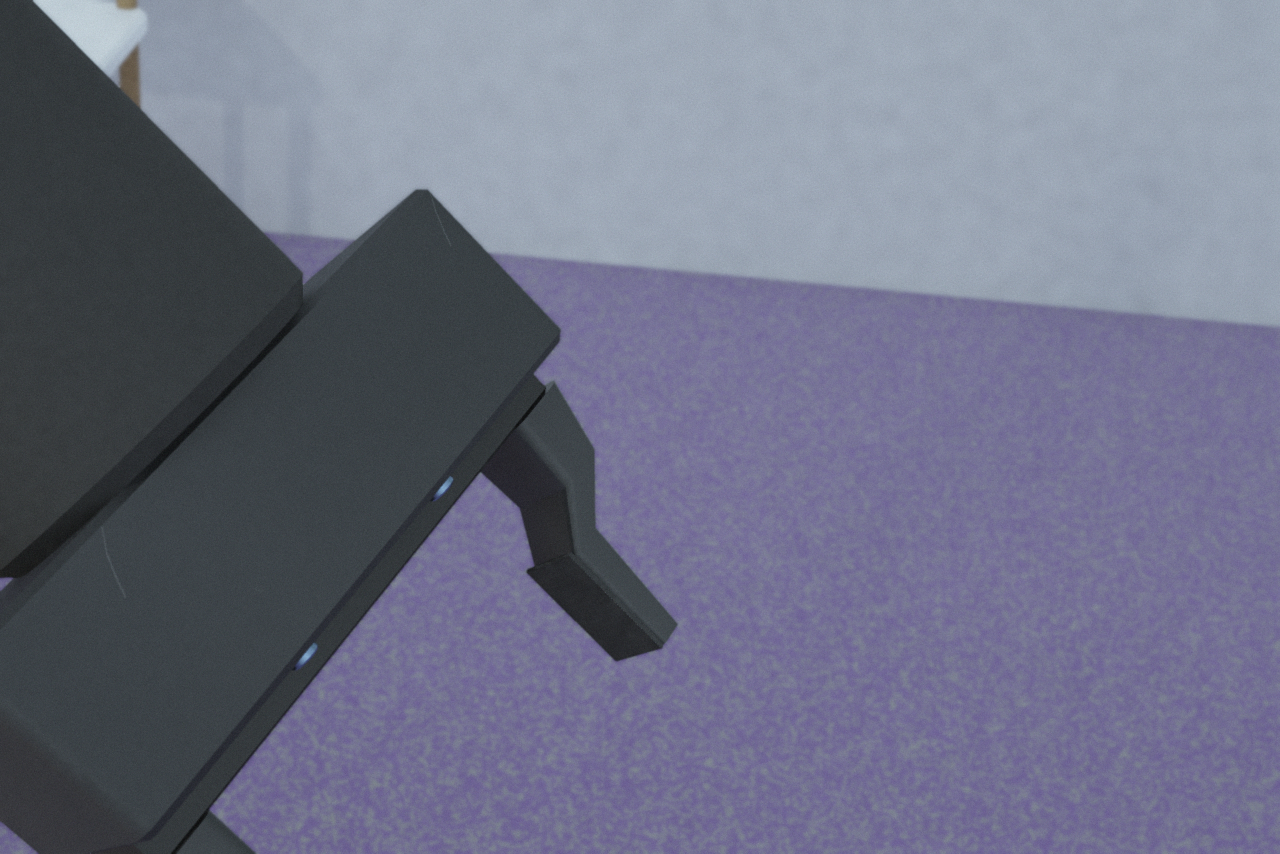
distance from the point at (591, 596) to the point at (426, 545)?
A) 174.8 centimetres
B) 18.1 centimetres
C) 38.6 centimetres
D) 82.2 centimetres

A

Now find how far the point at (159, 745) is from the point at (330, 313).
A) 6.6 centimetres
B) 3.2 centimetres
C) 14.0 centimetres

A

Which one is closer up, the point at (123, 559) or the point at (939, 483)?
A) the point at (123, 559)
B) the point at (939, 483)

A

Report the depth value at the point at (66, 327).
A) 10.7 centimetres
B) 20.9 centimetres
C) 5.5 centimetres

B

